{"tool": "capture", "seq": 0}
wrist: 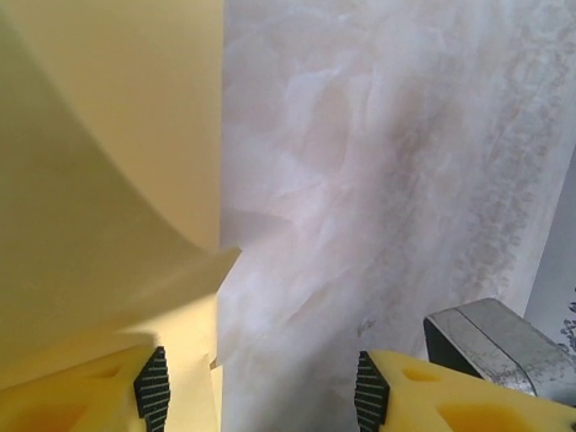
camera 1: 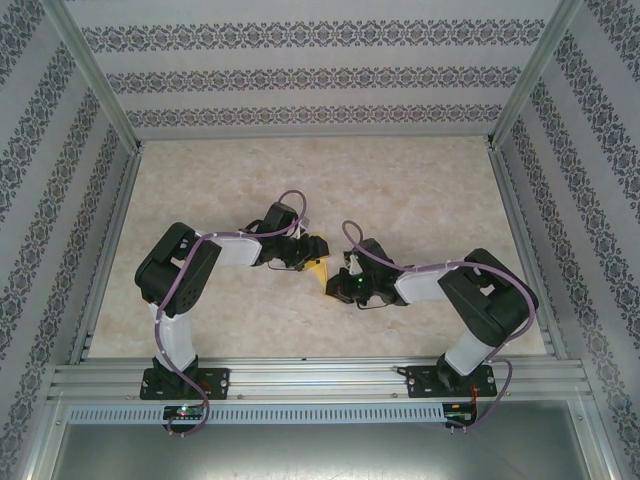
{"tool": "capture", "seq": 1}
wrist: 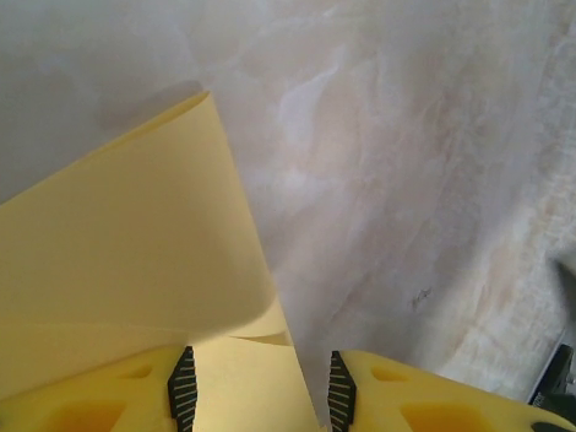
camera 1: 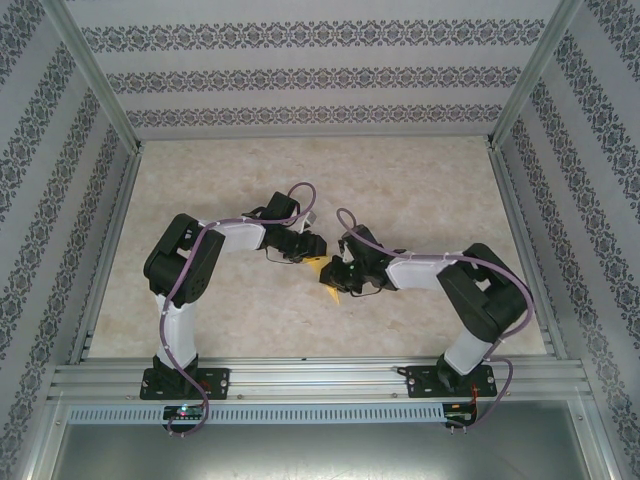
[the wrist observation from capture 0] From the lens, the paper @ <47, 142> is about 6.5 cm away.
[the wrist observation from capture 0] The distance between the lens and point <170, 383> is 10.3 cm.
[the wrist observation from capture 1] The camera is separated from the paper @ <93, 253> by 7.5 cm.
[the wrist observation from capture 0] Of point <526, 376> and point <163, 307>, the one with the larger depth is point <526, 376>.
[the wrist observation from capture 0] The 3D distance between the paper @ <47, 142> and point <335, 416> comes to 15.9 cm.
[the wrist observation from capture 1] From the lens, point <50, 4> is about 6.1 cm away.
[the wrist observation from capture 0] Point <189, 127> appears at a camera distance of 8.6 cm.
